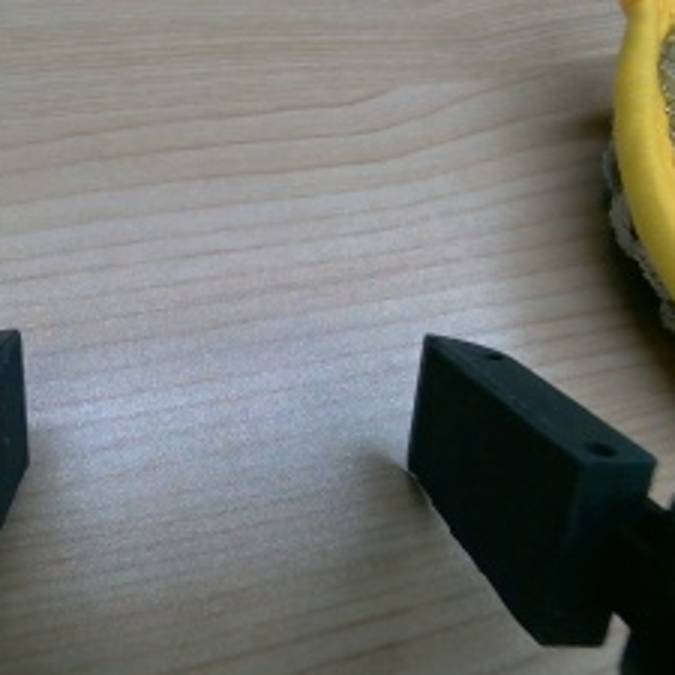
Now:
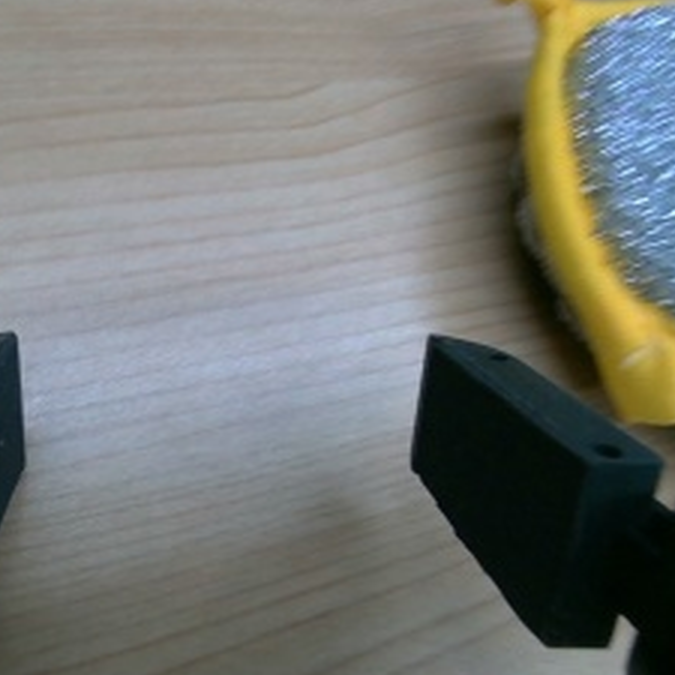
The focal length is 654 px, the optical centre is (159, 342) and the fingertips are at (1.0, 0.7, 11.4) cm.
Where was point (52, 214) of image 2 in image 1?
[107, 224]
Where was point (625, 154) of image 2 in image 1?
out of view
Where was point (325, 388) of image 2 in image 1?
[389, 399]
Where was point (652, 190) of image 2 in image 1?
out of view
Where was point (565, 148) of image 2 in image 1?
[665, 135]
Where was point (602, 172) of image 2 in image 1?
out of view
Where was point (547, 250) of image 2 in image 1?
[646, 247]
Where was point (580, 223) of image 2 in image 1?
out of view
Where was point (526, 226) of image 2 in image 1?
[621, 224]
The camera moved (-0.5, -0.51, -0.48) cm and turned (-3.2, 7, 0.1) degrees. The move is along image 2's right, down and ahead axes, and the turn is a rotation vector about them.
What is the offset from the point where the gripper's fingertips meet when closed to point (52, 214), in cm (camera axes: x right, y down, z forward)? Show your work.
Same point in image 1: (107, 224)
Lens distortion: small
Without the rotation = (107, 224) rotated by (3.2, -7, -0.1) degrees = (24, 184)
Parallax in y = 184 - 214 = -30 px
Pixels from centre = 184 - 342 = -158 px
Depth = (focal length * move down - pixels from centre * move ahead) / parallax = (654 * (-0.51) - (-158) * (-0.48)) / (-30) = (-333.54 - 75.84) / (-30) = -409.38 / (-30) = 13.6 cm
Right of the camera = (x - centre x) * depth / focal length = (52 - 159) * 13.6 / 654 = -2.2 cm
Down from the camera = (y - centre y) * depth / focal length = (214 - 342) * 13.6 / 654 = -2.7 cm
From the fingertips = (right, down, depth) - fingertips = (-2.2, -2.7, 13.6) - (1.0, 0.7, 11.4) = (-3.2, -3.4, 2.2) cm
Between the fingers? no
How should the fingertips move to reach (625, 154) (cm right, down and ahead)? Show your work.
Same point in image 1: out of view, so can't triangulate
Estimated depth: about 12.5 cm
Right of the camera = (x - centre x) * depth / focal length = (625 - 159) * 12.5 / 654 = 8.9 cm
Down from the camera = (y - centre y) * depth / focal length = (154 - 342) * 12.5 / 654 = -3.6 cm
From the fingertips = (right, down, depth) - fingertips = (8.9, -3.6, 12.5) - (1.0, 0.7, 11.4) = (7.9, -4.3, 1.1) cm
Between the fingers? no
